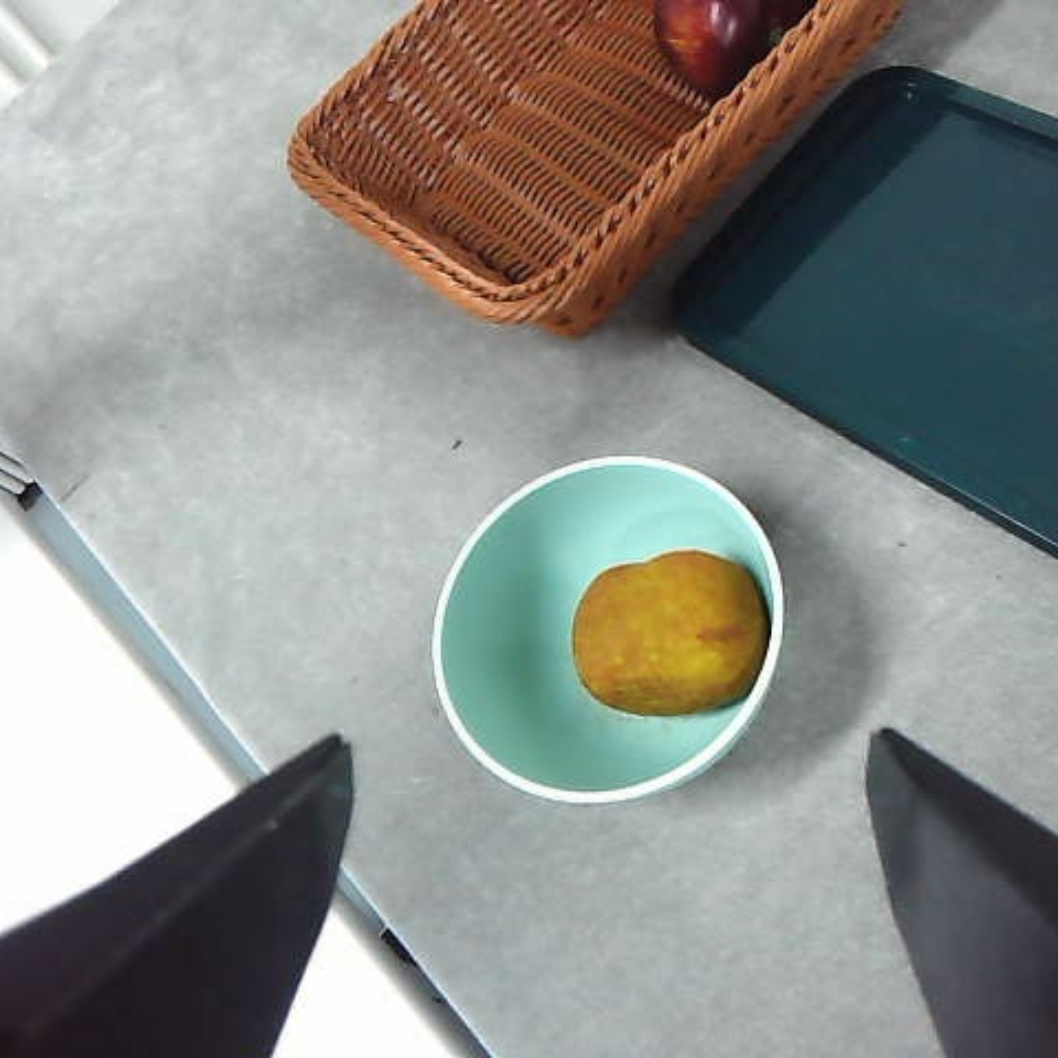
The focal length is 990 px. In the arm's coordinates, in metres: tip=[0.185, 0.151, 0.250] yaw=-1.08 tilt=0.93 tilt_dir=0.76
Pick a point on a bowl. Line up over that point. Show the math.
Bowl: pixel (492, 640)
Where the gripper would land: (844, 965)
Gap right in the image ≈ -0.107 m
Gap up in the image ≈ 0.105 m
Image right, in the arm's axes = (cos(yaw), sin(yaw)) = (cos(-1.08), sin(-1.08)) = (0.471, -0.882)
Image up, in the arm's axes = (-sin(yaw), cos(yaw)) = (0.882, 0.471)
Move = gap right × image right + gap up × image up = -0.107 × (0.471, -0.882) + 0.105 × (0.882, 0.471) = (0.042, 0.144) m
New position = tip + move = (0.185, 0.151) + (0.042, 0.144) = (0.227, 0.295) m
Distance to move = √(0.042² + 0.144²) = 0.150 m
Lined up before the move (within 0.02 m)? 0.150 ≥ 0.02, so no
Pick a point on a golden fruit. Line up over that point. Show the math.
Golden fruit: pixel (673, 631)
Where the gripper would land: (844, 965)
Gap right in the image ≈ -0.036 m
Gap up in the image ≈ 0.093 m
Image right, in the arm's axes = (cos(yaw), sin(yaw)) = (cos(-1.08), sin(-1.08)) = (0.471, -0.882)
Image up, in the arm's axes = (-sin(yaw), cos(yaw)) = (0.882, 0.471)
Move = gap right × image right + gap up × image up = -0.036 × (0.471, -0.882) + 0.093 × (0.882, 0.471) = (0.065, 0.076) m
New position = tip + move = (0.185, 0.151) + (0.065, 0.076) = (0.250, 0.227) m
Distance to move = √(0.065² + 0.076²) = 0.100 m
Lined up before the move (within 0.02 m)? 0.100 ≥ 0.02, so no
